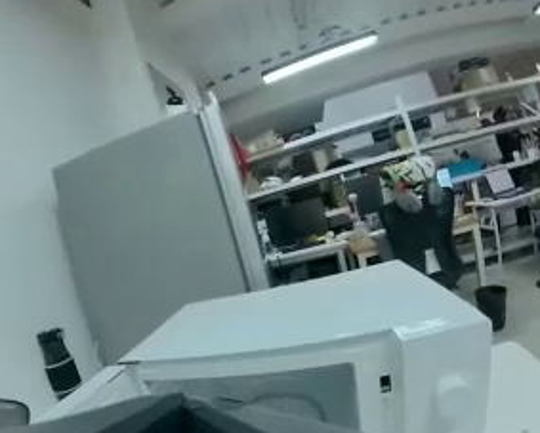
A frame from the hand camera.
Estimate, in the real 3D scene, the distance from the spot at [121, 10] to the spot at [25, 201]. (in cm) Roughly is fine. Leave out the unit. 137
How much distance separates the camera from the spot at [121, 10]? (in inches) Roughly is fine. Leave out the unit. 54
